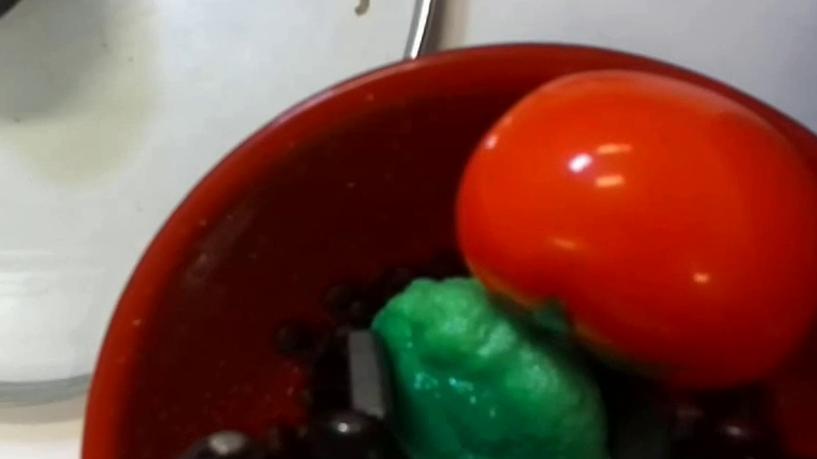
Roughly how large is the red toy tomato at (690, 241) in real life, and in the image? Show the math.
Physical size ≈ 5.7 cm
Opposite edges: (496, 125), (815, 315)
Size in the image = √((815 - 496)² + (315 - 125)²) = 371 px
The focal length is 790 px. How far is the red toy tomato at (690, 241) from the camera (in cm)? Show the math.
Distance = focal length · physical size / size in the image = 790 · 5.7 / 371 = 12.1 cm
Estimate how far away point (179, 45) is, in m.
0.22
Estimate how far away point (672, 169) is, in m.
0.12
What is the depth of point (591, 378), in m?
0.15
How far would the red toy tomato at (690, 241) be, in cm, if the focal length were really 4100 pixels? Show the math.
Distance = focal length · physical size / size in the image = 4100 · 5.7 / 371 = 63.0 cm
